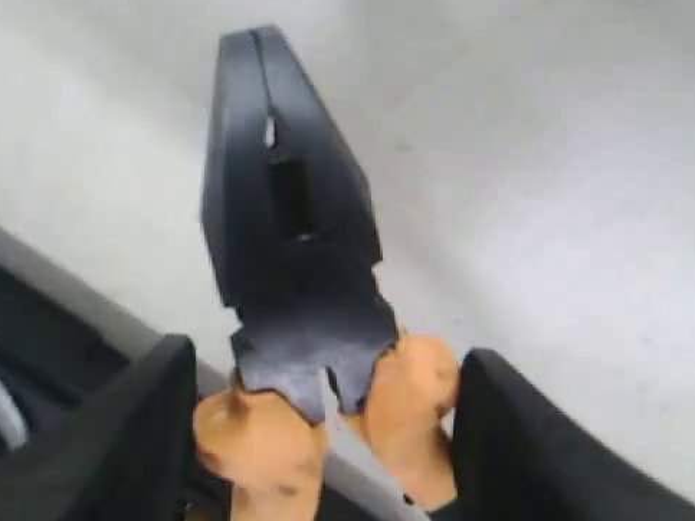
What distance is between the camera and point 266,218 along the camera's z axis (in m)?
0.101

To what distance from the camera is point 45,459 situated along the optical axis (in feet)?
0.249

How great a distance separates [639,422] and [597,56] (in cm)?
9.4

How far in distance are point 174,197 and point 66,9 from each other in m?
0.049

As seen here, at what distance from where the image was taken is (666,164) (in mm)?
148

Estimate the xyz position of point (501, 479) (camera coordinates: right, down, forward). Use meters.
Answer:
(0.021, 0.029, 0.099)

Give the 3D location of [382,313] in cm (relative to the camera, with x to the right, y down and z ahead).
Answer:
(0.5, 0.8, 10.9)

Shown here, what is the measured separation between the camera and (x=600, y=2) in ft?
0.437

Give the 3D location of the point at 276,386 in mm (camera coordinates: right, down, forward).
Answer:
(-11, 19, 108)

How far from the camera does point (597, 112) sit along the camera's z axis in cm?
14.5

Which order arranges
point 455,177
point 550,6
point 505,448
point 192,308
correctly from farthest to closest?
point 192,308 → point 455,177 → point 550,6 → point 505,448

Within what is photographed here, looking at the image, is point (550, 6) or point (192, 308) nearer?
point (550, 6)

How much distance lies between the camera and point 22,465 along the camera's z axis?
0.245 feet

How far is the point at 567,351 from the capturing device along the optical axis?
0.176 m

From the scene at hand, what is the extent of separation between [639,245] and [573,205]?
0.017 m

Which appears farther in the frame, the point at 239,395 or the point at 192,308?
the point at 192,308

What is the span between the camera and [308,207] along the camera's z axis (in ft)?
0.335

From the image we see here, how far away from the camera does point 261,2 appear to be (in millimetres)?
143

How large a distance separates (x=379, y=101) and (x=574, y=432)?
0.083 metres

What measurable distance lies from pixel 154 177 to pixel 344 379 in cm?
8.5

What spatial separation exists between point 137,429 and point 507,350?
112 mm

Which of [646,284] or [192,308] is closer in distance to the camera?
[646,284]

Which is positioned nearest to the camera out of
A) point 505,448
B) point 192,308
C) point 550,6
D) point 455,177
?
point 505,448
